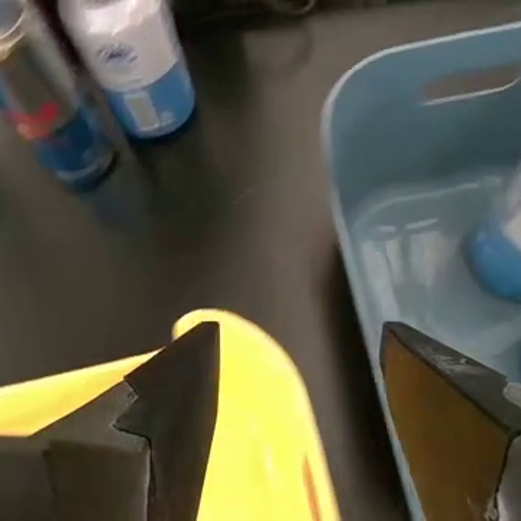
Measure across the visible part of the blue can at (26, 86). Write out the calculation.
Physical size ~ 4.9 cm
Endpoints: (0, 109), (63, 56)
Size in the image = sqrt((63 - 0)**2 + (109 - 56)**2) = 82 px
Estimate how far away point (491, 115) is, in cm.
28.4
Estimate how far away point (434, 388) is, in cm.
7.9
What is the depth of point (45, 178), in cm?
37.3
